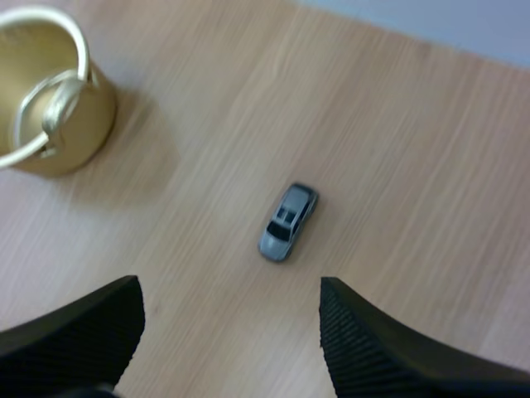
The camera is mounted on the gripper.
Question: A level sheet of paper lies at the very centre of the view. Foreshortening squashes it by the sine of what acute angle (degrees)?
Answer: 71°

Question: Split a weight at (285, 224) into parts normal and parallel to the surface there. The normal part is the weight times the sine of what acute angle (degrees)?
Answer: 79°

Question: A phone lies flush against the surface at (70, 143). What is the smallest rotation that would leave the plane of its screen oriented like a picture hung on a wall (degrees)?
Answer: 17°

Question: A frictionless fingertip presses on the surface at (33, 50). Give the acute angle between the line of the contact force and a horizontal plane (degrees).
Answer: 10°

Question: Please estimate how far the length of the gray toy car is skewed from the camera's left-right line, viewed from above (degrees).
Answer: 60°

